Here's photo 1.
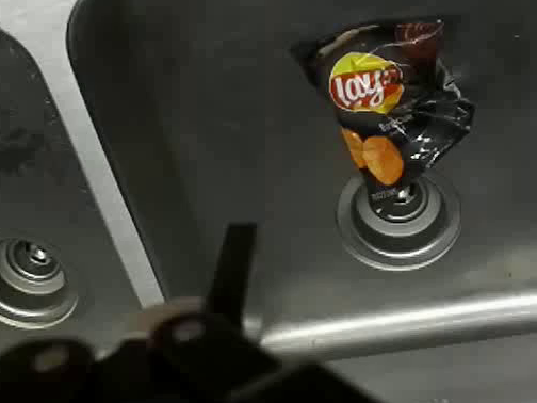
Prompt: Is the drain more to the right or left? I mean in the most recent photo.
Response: right

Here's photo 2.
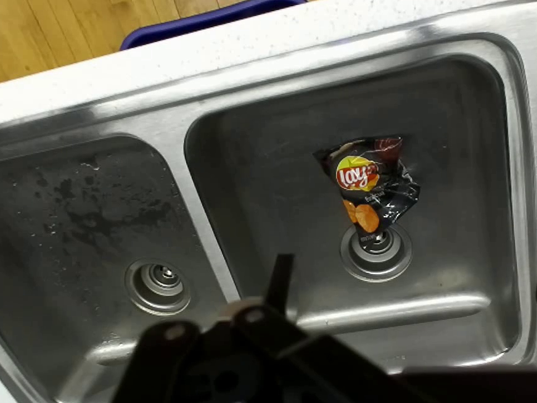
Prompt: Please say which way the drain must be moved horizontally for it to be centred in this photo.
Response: left

